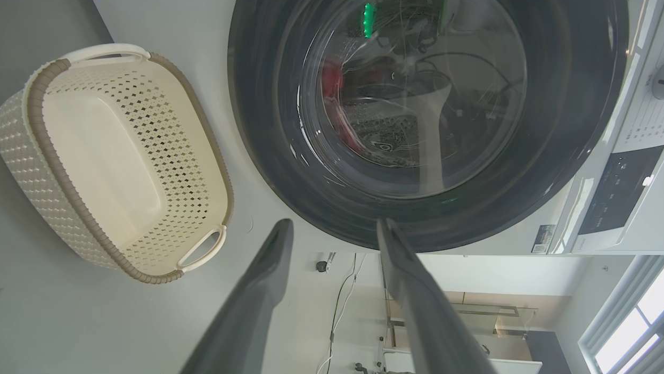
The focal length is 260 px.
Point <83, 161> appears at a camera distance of 0.373m.
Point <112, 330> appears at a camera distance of 0.382m.
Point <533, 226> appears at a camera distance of 0.402m.
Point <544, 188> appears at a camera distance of 0.325m.
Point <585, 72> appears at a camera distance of 0.264m.
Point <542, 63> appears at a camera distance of 0.289m.
